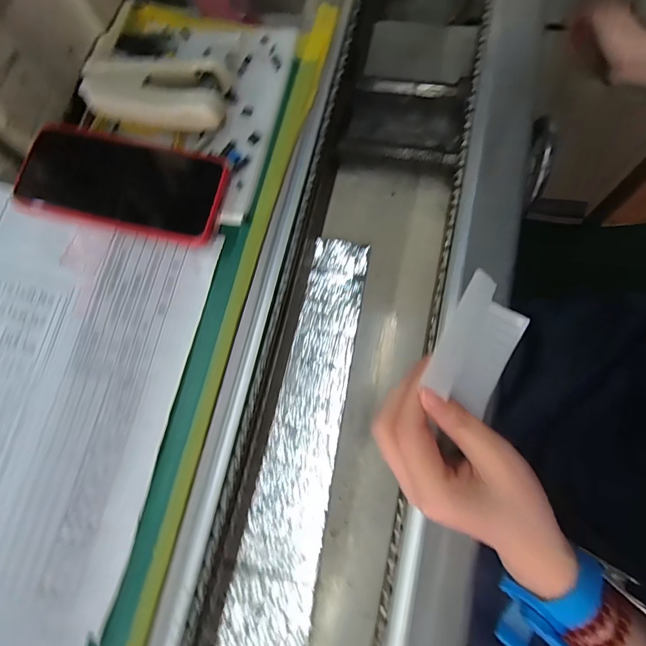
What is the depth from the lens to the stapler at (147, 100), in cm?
34.4
